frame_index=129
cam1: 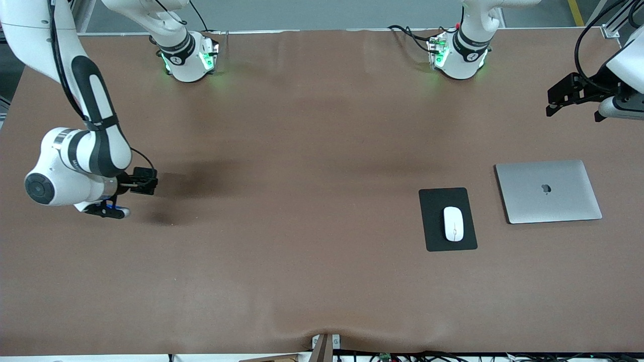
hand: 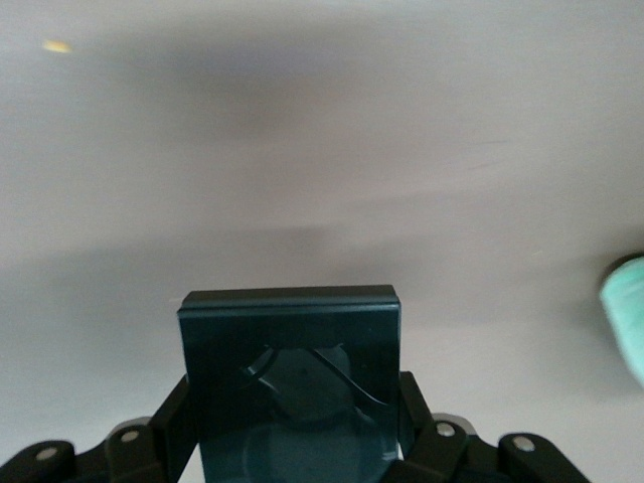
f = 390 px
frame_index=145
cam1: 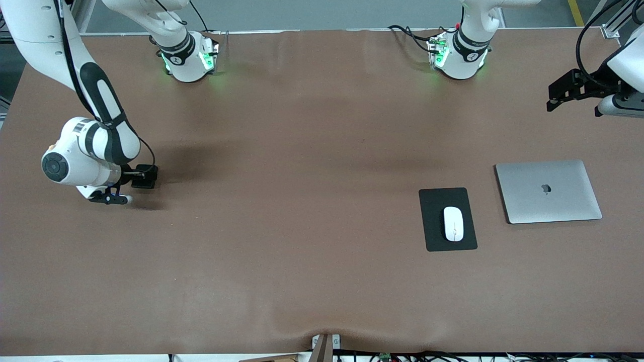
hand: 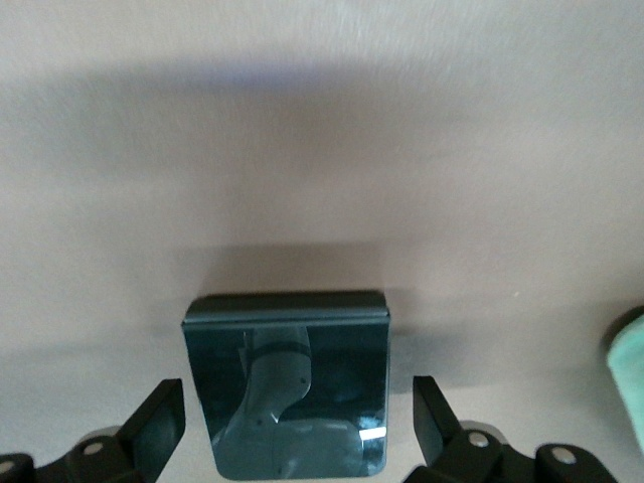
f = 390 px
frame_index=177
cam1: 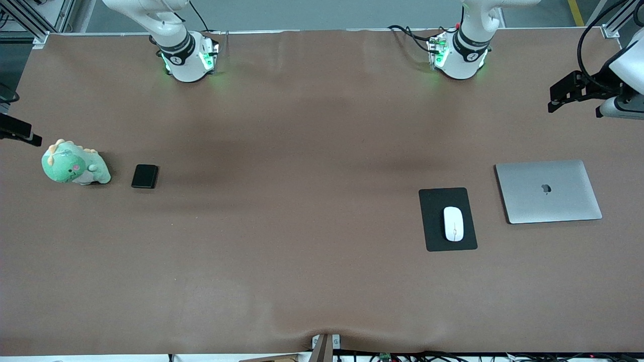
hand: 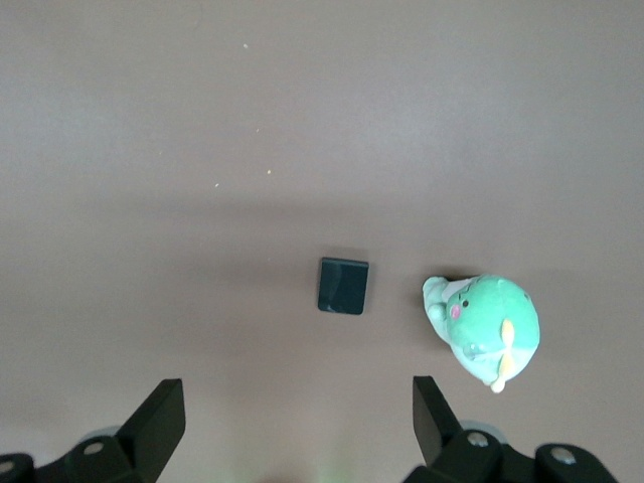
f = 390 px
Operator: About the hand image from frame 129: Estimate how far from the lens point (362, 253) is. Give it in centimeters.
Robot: 20.9 cm.
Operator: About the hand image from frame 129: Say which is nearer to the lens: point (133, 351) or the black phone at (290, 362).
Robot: Should be the black phone at (290, 362).
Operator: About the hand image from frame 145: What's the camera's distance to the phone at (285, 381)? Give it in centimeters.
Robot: Somewhere near 13.9 cm.
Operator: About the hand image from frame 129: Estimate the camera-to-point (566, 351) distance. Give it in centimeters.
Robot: Depth: 24.3 cm.
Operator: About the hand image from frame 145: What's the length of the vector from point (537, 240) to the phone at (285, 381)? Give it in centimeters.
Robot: My estimate is 10.2 cm.
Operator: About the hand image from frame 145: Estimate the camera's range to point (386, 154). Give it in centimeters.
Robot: Its depth is about 12.4 cm.
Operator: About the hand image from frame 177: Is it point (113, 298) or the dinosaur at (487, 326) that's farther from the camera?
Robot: Point (113, 298) lies farther out.
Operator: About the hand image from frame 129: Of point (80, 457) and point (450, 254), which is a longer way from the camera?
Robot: Looks like point (450, 254).
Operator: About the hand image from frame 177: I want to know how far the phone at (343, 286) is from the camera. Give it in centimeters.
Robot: Estimated at 59.6 cm.
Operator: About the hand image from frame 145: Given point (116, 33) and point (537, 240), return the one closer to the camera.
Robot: Point (116, 33), by the look of it.
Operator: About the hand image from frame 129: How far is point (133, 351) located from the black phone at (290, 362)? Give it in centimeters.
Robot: I get 16.1 cm.
